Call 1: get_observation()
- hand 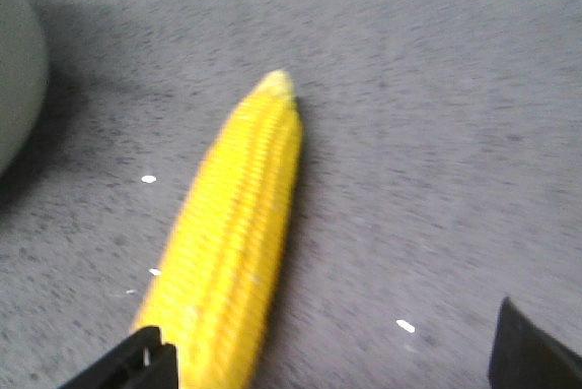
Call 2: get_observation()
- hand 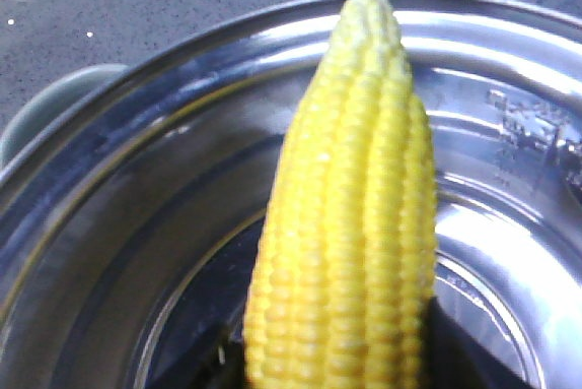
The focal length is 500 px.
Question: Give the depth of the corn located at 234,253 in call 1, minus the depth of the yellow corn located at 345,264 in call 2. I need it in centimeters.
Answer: 10.8

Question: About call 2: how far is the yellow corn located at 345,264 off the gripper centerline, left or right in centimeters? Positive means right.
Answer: 0.2

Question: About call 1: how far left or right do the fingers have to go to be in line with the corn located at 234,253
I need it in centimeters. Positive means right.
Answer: -4.0

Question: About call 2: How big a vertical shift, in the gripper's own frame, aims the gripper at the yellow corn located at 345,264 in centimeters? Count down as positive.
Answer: -2.7

